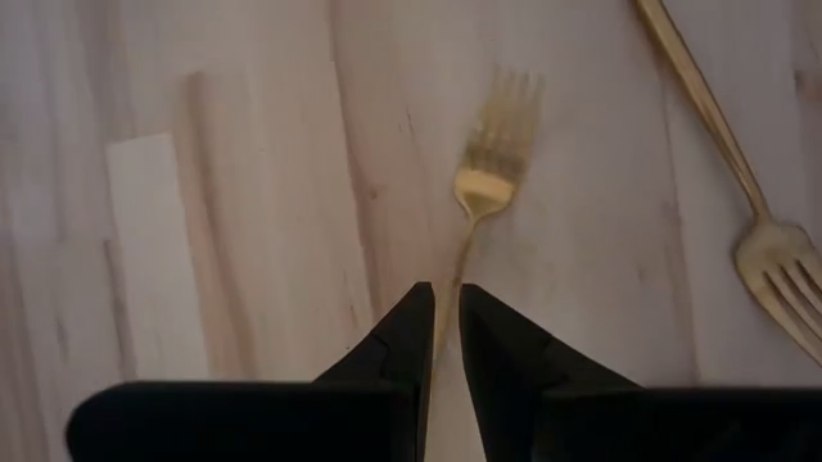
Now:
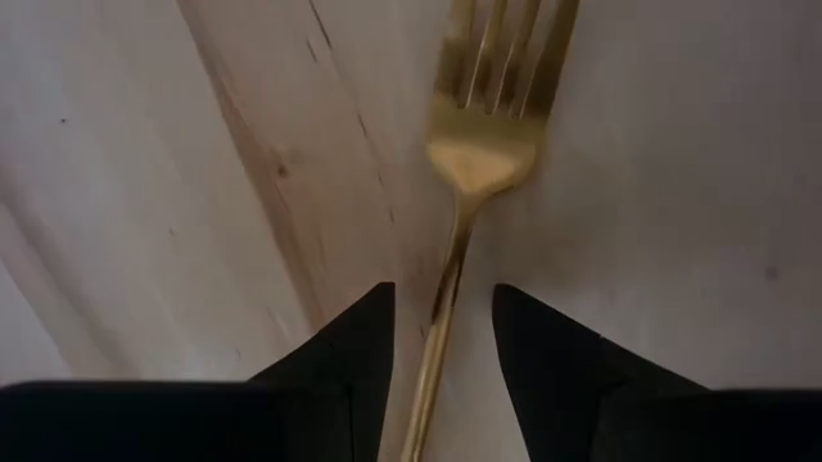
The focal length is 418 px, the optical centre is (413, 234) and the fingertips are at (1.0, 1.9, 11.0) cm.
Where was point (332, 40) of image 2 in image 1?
[412, 124]
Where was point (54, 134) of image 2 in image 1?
[253, 156]
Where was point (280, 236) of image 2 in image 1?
[364, 233]
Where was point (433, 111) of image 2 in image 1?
[460, 167]
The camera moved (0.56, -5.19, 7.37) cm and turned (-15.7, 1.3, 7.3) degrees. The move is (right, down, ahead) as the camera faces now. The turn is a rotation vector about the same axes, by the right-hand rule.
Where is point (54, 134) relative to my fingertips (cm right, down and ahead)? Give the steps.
Match in image 1: (253, 156)
Lens distortion: small
Without the rotation = (253, 156) rotated by (15.7, -1.3, -7.3) degrees = (210, 51)
Parallax in x = 210 - 54 = 156 px
Pixels from centre = 210 - 413 = -203 px
Depth = (focal length × move right - pixels from centre × move ahead) / parallax = (418 × 0.56 - (-203) × 7.37) / 156 = (234.08 - (-1496.11)) / 156 = 1730.19 / 156 = 11.1 cm
Right of the camera ≈ -9.7 cm
Down from the camera ≈ -2.7 cm
From the fingertips = (right, down, depth) - fingertips = (-9.7, -2.7, 11.1) - (1.0, 1.9, 11.0) = (-10.7, -4.6, 0.1) cm
Would the fingertips close on that exact spot? no
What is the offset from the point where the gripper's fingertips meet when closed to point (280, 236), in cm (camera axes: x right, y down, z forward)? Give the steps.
Match in image 1: (364, 233)
Lens distortion: small
Without the rotation = (364, 233) rotated by (15.7, -1.3, -7.3) degrees = (345, 123)
Parallax in y = 123 - 236 = -113 px
Pixels from centre = 123 - 234 = -111 px
Depth = (focal length × move down - pixels from centre × move ahead) / parallax = (418 × (-5.19) - (-111) × 7.37) / (-113) = (-2169.42 - (-818.07)) / (-113) = -1351.35 / (-113) = 12.0 cm
Right of the camera = (x - centre x) × depth / focal length = (280 - 413) × 12.0 / 418 = -3.8 cm
Down from the camera = (y - centre y) × depth / focal length = (236 - 234) × 12.0 / 418 = 0.1 cm
From the fingertips = (right, down, depth) - fingertips = (-3.8, 0.1, 12.0) - (1.0, 1.9, 11.0) = (-4.8, -1.8, 1.0) cm
Would the fingertips close on that exact spot? no
